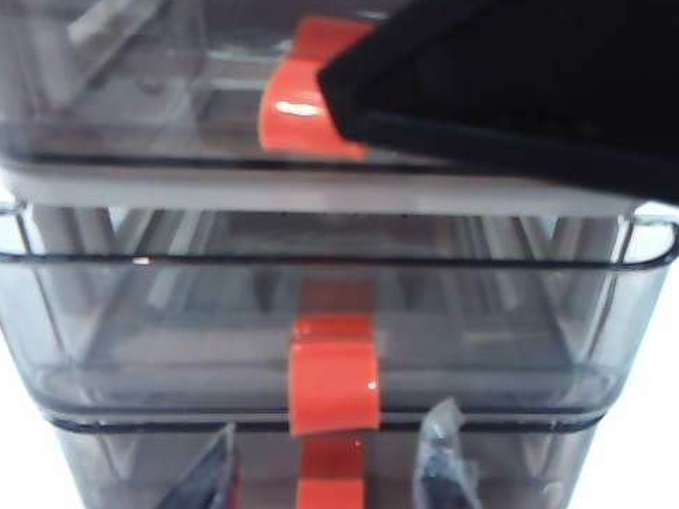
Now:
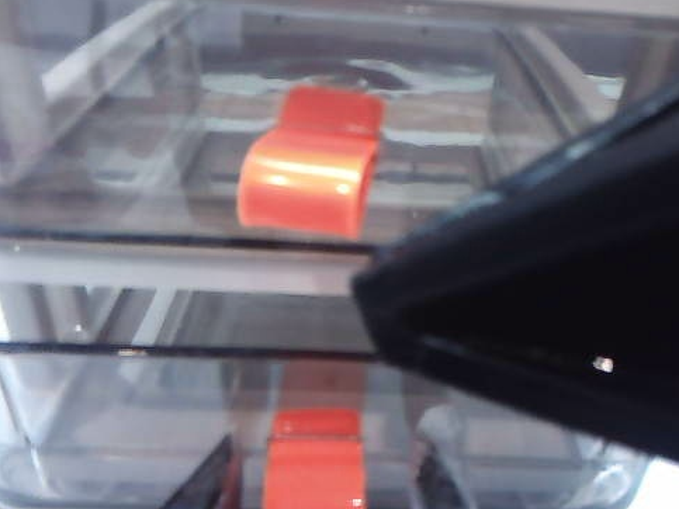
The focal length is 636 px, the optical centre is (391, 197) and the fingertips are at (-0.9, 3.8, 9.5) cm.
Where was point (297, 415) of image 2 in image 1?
[314, 320]
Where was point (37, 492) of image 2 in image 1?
[78, 401]
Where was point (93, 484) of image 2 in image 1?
[128, 395]
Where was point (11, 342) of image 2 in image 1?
[50, 254]
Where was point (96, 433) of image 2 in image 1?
[130, 353]
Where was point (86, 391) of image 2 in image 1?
[120, 315]
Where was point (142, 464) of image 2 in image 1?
[174, 372]
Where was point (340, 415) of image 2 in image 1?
[353, 319]
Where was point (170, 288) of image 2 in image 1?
[196, 210]
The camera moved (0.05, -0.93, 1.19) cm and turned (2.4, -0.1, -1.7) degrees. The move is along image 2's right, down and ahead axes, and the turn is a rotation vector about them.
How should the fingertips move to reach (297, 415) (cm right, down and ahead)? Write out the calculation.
Match in image 1: (314, 320)
Lens distortion: small
Without the rotation = (314, 320) rotated by (-2.4, 0.1, 1.7) degrees = (310, 345)
Shift in y = 345 - 415 = -70 px
Pixels from centre = 345 - 197 = 148 px
Depth = (focal length * move down - pixels from centre * move ahead) / shift = (636 * (-0.93) - 148 * 1.19) / (-70) = (-591.48 - 176.12) / (-70) = -767.6 / (-70) = 11.0 cm
Right of the camera = (x - centre x) * depth / focal length = (297 - 391) * 11.0 / 636 = -1.6 cm
Down from the camera = (y - centre y) * depth / focal length = (415 - 197) * 11.0 / 636 = 3.8 cm
From the fingertips = (right, down, depth) - fingertips = (-1.6, 3.8, 11.0) - (-0.9, 3.8, 9.5) = (-0.7, 0.0, 1.5) cm
Between the fingers? maybe
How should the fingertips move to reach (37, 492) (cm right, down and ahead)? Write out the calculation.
Match in image 1: (78, 401)
Lens distortion: small
Without the rotation = (78, 401) rotated by (-2.4, 0.1, 1.7) degrees = (69, 421)
Shift in y = 421 - 492 = -71 px
Pixels from centre = 421 - 197 = 224 px
Depth = (focal length * move down - pixels from centre * move ahead) / shift = (636 * (-0.93) - 224 * 1.19) / (-71) = (-591.48 - 266.56) / (-71) = -858.04 / (-71) = 12.1 cm
Right of the camera = (x - centre x) * depth / focal length = (37 - 391) * 12.1 / 636 = -6.7 cm
Down from the camera = (y - centre y) * depth / focal length = (492 - 197) * 12.1 / 636 = 5.6 cm
From the fingertips = (right, down, depth) - fingertips = (-6.7, 5.6, 12.1) - (-0.9, 3.8, 9.5) = (-5.8, 1.8, 2.6) cm
Between the fingers? no
